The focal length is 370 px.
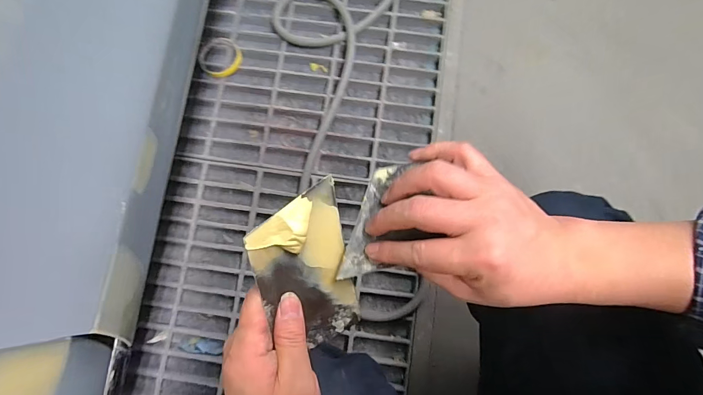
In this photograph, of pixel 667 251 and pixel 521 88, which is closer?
pixel 667 251

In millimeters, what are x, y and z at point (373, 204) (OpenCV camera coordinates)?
(16, 6, 274)

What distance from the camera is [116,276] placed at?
0.964ft

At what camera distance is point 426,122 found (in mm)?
721

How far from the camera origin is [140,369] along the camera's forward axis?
668 millimetres

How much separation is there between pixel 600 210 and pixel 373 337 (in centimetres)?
44.2

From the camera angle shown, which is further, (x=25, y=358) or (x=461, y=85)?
(x=461, y=85)

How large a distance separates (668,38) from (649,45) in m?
0.033

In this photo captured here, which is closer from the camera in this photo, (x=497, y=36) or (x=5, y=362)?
(x=5, y=362)

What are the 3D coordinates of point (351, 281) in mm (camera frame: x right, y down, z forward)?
(0, 65, 283)

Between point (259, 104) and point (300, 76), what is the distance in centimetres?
10.0

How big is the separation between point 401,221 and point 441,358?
0.487 metres

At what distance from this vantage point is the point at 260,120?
730 millimetres

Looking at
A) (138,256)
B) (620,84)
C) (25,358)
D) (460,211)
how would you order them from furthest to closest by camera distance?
(620,84) > (138,256) > (25,358) > (460,211)

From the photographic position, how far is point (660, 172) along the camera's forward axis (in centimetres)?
68.1

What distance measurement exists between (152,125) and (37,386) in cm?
21.3

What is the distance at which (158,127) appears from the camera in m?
0.337

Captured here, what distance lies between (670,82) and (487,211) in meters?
0.720

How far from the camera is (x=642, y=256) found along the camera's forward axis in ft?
0.745

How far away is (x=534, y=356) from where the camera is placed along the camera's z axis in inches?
14.52

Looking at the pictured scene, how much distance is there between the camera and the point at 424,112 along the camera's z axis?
734 mm

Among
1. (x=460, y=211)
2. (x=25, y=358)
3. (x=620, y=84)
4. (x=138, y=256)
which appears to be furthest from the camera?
(x=620, y=84)

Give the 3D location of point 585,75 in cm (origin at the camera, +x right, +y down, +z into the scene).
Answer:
(46.1, -24.1, 71.9)
